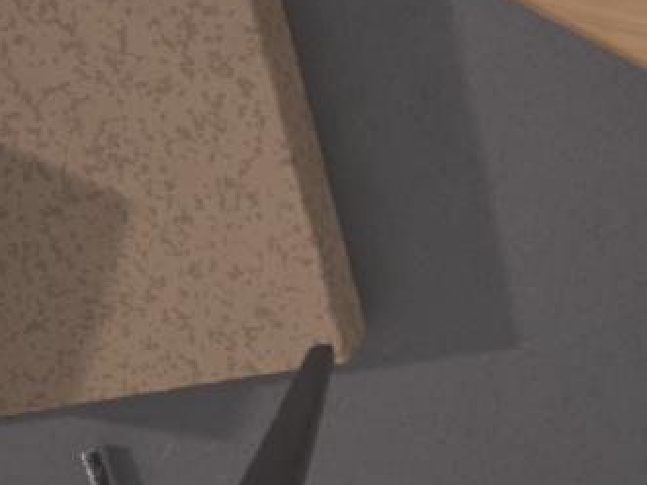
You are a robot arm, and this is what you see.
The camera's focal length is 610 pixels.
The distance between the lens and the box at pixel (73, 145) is 182 mm.
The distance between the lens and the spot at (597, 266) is 168 mm.
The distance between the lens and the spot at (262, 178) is 168 mm.
